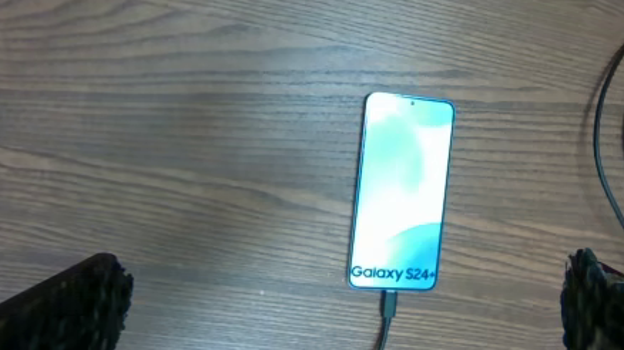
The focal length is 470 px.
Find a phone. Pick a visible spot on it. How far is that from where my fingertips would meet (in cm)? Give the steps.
Where the fingertips would meet: pixel (346, 281), depth ≈ 9.5 cm
Phone: pixel (405, 145), depth ≈ 37.6 cm
Forward = object depth − fingertip depth = 37.6 − 9.5 = 28.1 cm
Right of the fingertips ≈ 4.4 cm
Down from the fingertips ≈ -1.1 cm
Straight-line distance = √(forward² + right² + down²) = √(28.1² + 4.4² + (-1.1)²) = 28.5 cm
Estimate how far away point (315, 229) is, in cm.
37.2
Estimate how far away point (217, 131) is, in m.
0.356
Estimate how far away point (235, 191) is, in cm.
35.9
